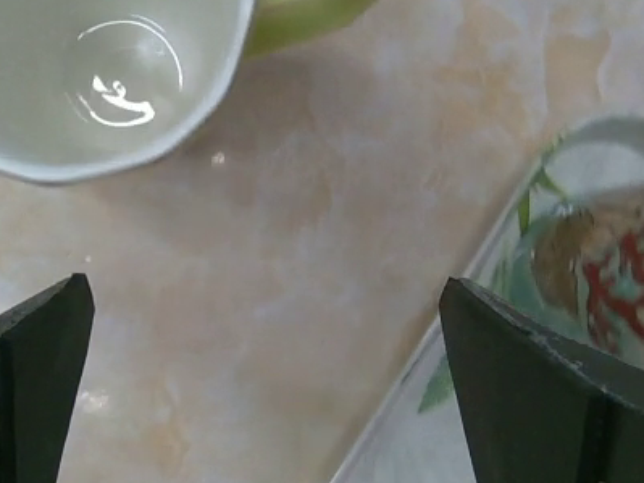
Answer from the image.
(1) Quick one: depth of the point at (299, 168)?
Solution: approximately 10.0 inches
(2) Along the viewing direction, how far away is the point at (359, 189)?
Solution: approximately 10.2 inches
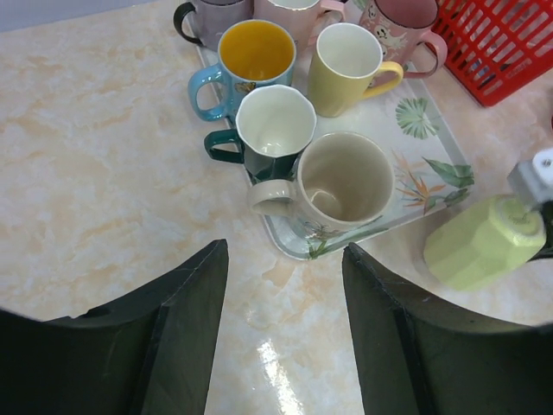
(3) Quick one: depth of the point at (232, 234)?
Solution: approximately 16.7 inches
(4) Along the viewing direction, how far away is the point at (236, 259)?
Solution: approximately 16.4 inches
